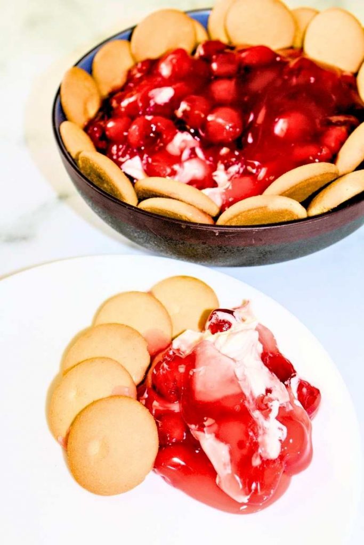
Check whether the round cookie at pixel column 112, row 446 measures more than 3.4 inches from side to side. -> no
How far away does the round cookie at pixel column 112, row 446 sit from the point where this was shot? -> 13.9 inches
